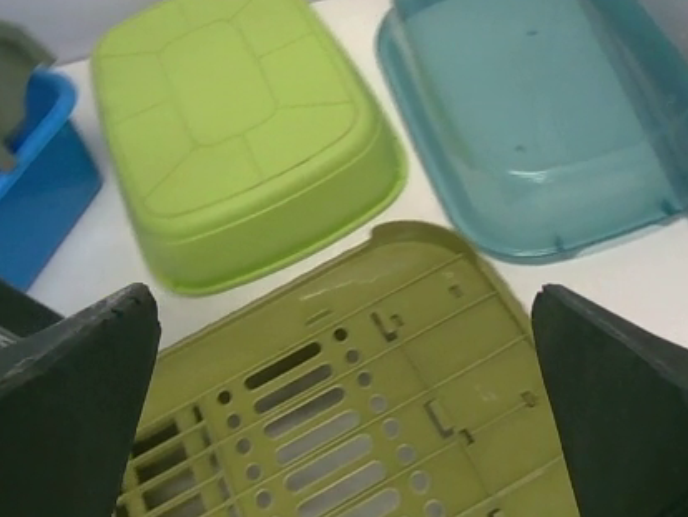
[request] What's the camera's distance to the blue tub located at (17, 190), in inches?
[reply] It's 22.1 inches away.
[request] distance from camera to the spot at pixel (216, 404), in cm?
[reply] The depth is 38.4 centimeters.
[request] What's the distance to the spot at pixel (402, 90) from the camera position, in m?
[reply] 0.656 meters from the camera.
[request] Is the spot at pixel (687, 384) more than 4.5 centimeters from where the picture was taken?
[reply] Yes.
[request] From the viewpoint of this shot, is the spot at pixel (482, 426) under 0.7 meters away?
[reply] Yes.
